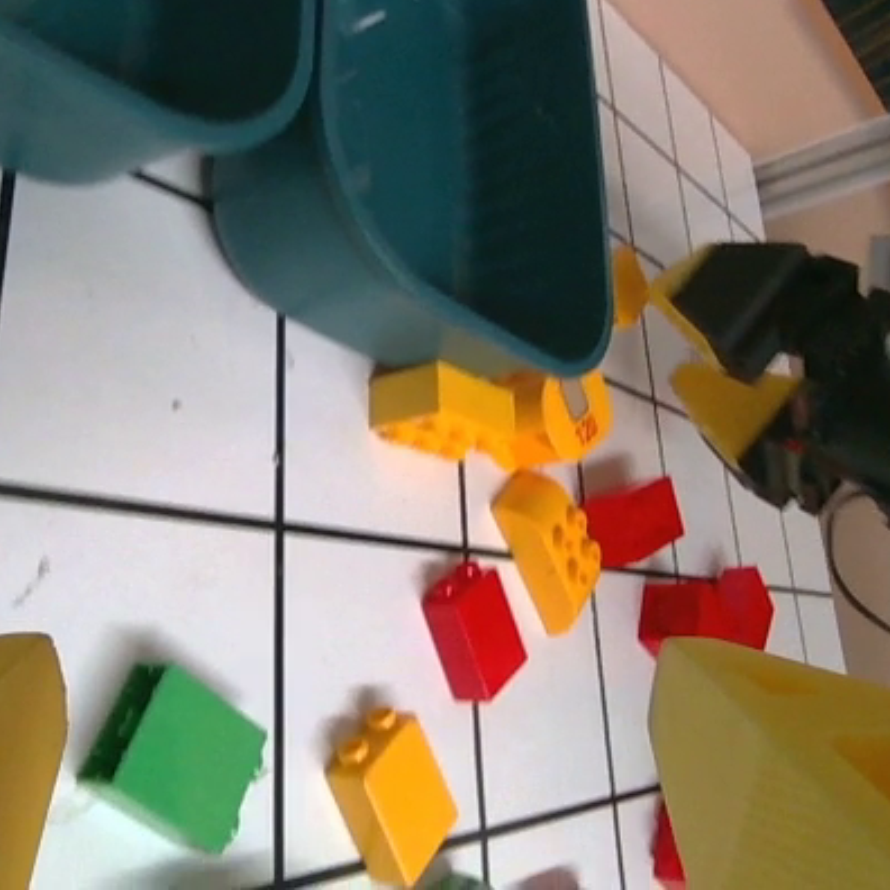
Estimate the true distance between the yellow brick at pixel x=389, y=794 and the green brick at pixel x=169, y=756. Roughly 8.3 cm.
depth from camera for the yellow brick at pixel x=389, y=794 Roughly 26.5 cm.
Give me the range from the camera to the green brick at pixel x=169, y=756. Roughly 21.4 cm.
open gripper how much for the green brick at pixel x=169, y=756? Roughly 4.1 cm.
